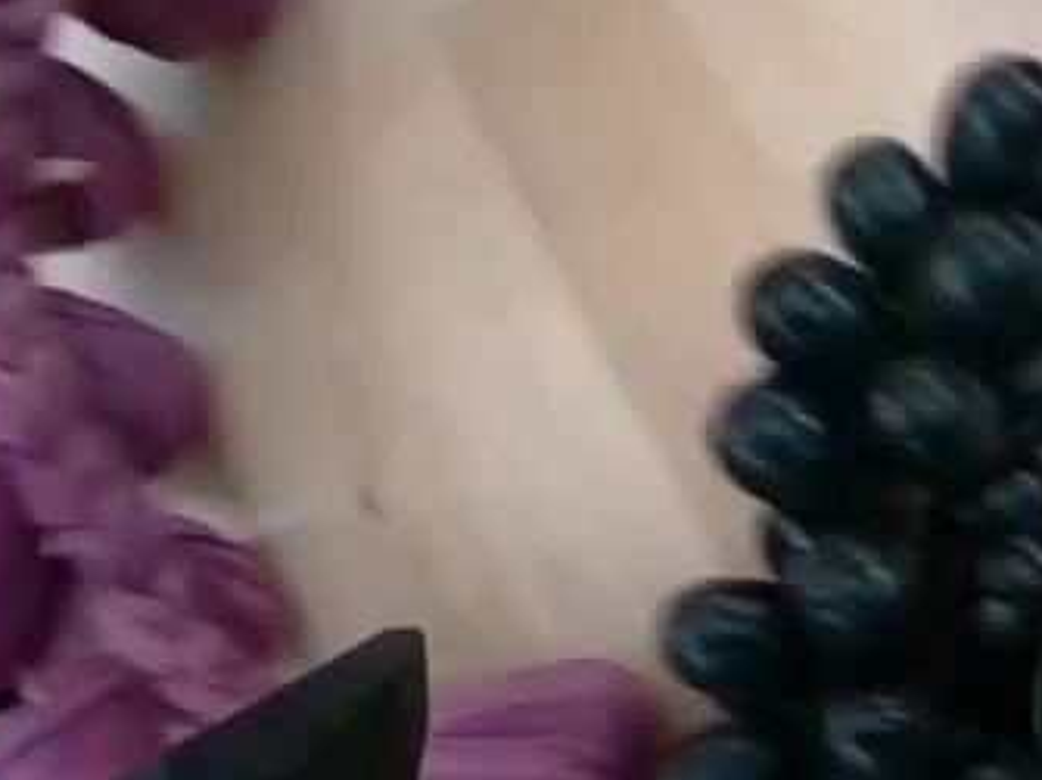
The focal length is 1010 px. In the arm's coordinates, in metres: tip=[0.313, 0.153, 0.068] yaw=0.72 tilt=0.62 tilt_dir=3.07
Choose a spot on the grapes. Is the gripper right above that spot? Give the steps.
Grapes: at (922, 452)
Where the gripper would land: (812, 655)
Offset right in the picture ≈ 0.015 m
Offset up in the picture ≈ 0.025 m
Picture right, in the arm's axes = (cos(yaw), sin(yaw)) = (cos(0.72), sin(0.72)) = (0.752, 0.659)
Picture up, in the arm's axes = (-sin(yaw), cos(yaw)) = (-0.659, 0.752)
Move = offset right × picture right + offset up × picture up = 0.015 × (0.752, 0.659) + 0.025 × (-0.659, 0.752) = (-0.005, 0.029) m
Goal = tip + move = (0.313, 0.153) + (-0.005, 0.029) = (0.308, 0.182) m
Distance to move = √((-0.005)² + 0.029²) = 0.029 m
Lined up (within 0.02 m)? 0.029 ≥ 0.02, so no
